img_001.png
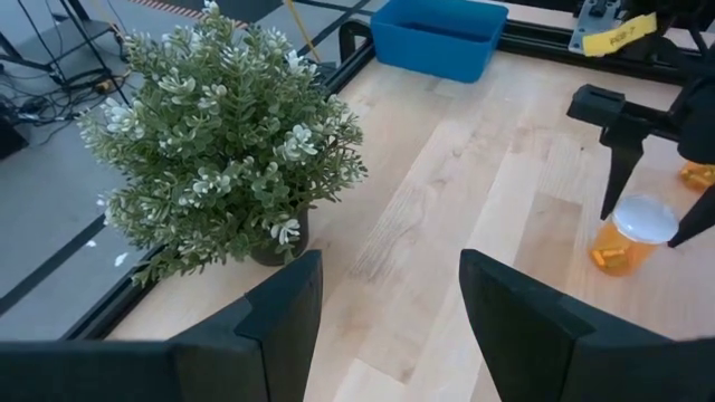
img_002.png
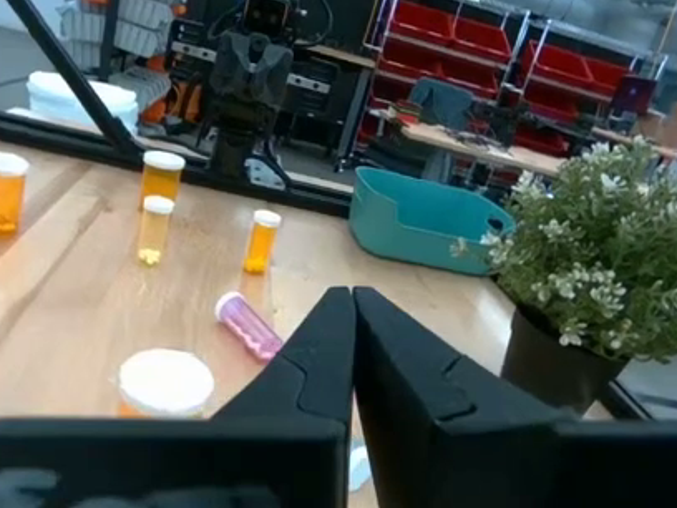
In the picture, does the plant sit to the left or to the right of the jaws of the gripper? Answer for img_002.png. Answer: Right.
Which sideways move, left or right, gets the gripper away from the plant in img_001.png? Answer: Right.
